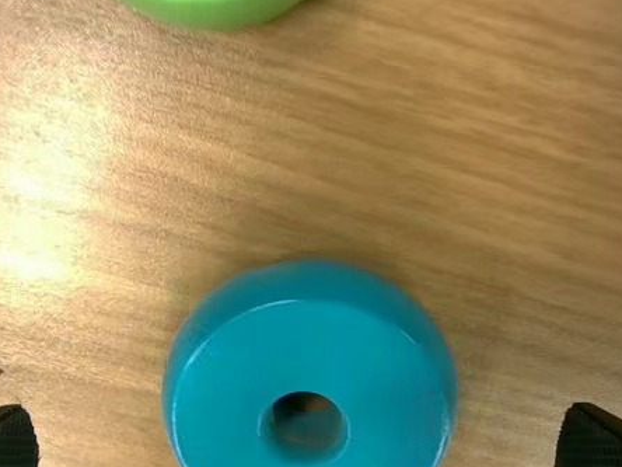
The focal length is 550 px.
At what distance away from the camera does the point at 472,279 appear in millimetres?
121

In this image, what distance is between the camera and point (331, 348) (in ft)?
0.342

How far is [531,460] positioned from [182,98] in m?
0.117

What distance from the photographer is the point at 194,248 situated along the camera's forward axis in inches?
4.75

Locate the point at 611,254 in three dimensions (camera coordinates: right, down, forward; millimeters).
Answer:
(65, 5, 119)

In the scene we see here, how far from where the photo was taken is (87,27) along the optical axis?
0.357ft

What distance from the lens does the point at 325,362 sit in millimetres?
105

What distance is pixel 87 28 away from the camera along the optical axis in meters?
0.109

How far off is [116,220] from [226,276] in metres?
0.027

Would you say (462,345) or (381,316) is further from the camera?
(462,345)

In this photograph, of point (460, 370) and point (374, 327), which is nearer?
point (374, 327)

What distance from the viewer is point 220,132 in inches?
4.48

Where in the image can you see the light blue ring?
[314, 460]

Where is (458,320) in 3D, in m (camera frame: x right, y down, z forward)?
(0.033, 0.020, 0.124)

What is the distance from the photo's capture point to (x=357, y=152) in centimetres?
11.4

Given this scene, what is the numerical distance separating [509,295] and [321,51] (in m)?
0.067

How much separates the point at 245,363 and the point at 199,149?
4.6cm
